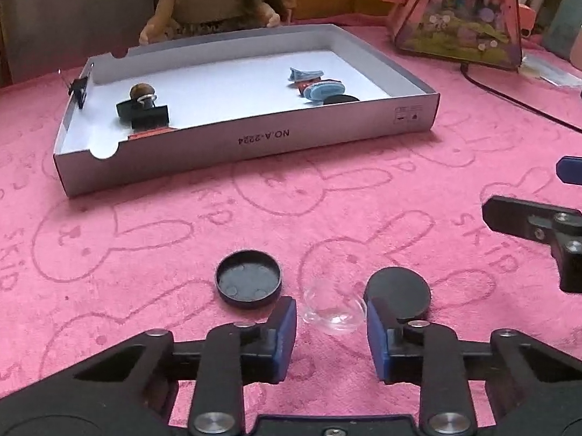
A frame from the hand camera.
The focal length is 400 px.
Prompt: What's the actual width across the black lid at (248, 277)?
Response: Roughly 3.4 cm.

Prompt: Identify the one closer to the camera: the pink desk cloth at (23, 281) or the pink triangular toy house at (457, 5).
Response: The pink desk cloth.

Prompt: What's the distance to the black lid at (248, 277) from the camera position?
Response: Roughly 20.1 cm.

